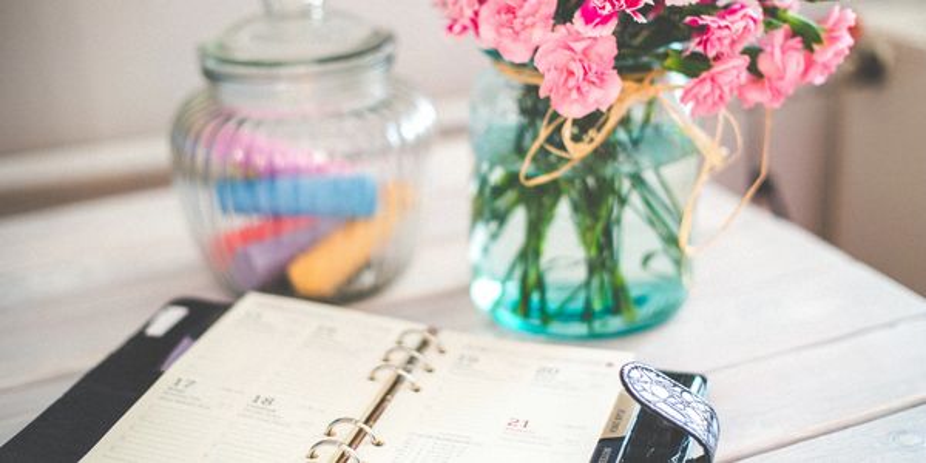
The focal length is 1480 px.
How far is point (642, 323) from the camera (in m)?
0.68
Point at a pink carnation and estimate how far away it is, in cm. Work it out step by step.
Location: (577, 71)
Opposite edges: (562, 27), (591, 111)
Size in pixels = sqrt((591 - 562)**2 + (111 - 27)**2) = 89 px
Real size ~ 3.4 cm
Distance = focal length * real size / size in pixels = 1480 * 3.4 / 89 = 56.5 cm
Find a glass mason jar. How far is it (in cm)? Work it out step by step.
Location: (576, 218)
Opposite edges: (490, 73), (641, 326)
Size in pixels = sqrt((641 - 490)**2 + (326 - 73)**2) = 295 px
Real size ~ 13.1 cm
Distance = focal length * real size / size in pixels = 1480 * 13.1 / 295 = 65.7 cm
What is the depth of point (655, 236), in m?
0.66
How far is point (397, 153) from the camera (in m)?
0.73
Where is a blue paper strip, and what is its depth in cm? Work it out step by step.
Location: (300, 196)
Opposite edges: (218, 195), (375, 196)
Size in pixels = sqrt((375 - 218)**2 + (196 - 195)**2) = 157 px
Real size ~ 7.6 cm
Distance = focal length * real size / size in pixels = 1480 * 7.6 / 157 = 71.6 cm
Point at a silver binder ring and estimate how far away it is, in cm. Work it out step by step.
Location: (355, 425)
Opposite edges: (329, 423), (385, 442)
Size in pixels = sqrt((385 - 329)**2 + (442 - 423)**2) = 59 px
Real size ~ 2.3 cm
Distance = focal length * real size / size in pixels = 1480 * 2.3 / 59 = 57.7 cm
